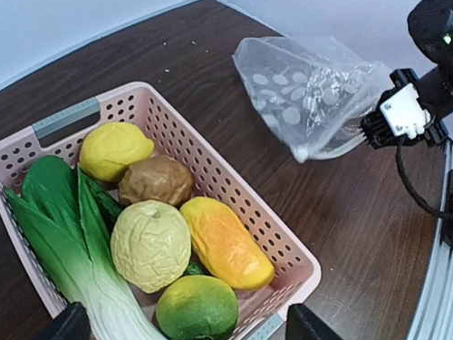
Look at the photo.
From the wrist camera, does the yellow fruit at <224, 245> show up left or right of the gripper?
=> right
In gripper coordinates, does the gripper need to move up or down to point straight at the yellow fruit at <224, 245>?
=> down
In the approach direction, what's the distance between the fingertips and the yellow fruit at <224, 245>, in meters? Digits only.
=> 0.162
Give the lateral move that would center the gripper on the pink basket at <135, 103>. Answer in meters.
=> left by 0.064
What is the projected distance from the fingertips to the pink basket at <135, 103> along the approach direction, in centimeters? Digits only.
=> 29.8
